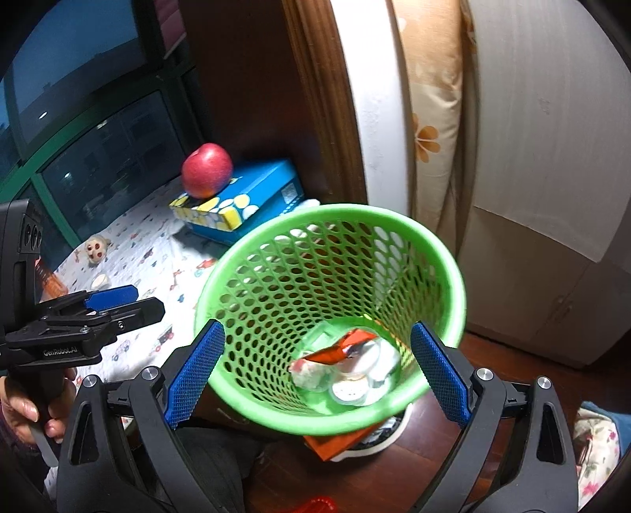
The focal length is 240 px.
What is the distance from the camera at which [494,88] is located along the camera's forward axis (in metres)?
0.25

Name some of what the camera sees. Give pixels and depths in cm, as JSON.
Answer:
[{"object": "orange box", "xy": [338, 441], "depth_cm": 36.5}]

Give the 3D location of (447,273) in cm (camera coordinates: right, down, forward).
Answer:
(12.1, 1.7, 20.4)

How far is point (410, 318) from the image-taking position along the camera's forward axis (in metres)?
0.32

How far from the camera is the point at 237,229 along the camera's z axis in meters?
0.33

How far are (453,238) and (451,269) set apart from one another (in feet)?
2.21

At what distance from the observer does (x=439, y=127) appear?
1.487ft

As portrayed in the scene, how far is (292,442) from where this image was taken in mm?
599

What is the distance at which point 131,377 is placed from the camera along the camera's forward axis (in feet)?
0.78

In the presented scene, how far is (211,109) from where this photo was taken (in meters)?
0.42

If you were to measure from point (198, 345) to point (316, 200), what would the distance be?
13.56 inches

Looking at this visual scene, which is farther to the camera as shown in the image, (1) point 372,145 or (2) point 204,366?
(1) point 372,145

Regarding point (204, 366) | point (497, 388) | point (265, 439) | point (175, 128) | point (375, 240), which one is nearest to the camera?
point (497, 388)

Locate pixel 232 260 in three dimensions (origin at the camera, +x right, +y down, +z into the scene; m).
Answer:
(-0.107, 0.007, 0.290)

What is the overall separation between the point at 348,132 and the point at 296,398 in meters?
0.43

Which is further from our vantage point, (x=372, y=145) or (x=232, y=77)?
(x=372, y=145)

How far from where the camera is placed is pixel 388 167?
540 mm

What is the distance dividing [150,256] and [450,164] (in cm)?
76.3
